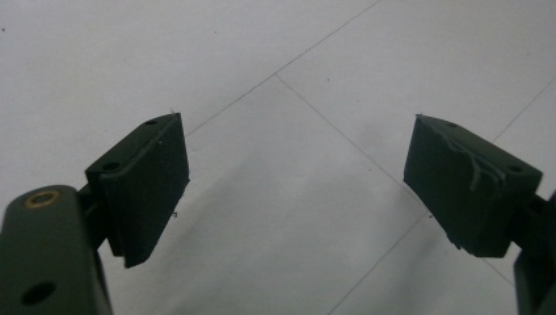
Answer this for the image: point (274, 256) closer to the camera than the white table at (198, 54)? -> yes
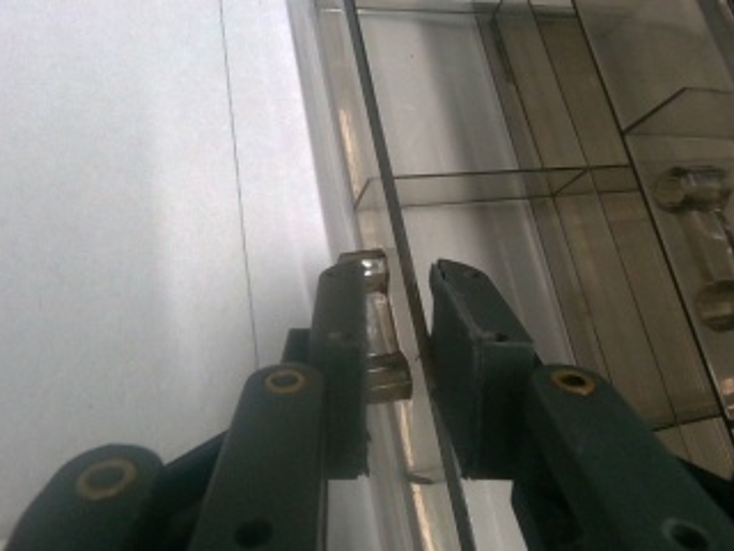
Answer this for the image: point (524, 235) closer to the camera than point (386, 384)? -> no
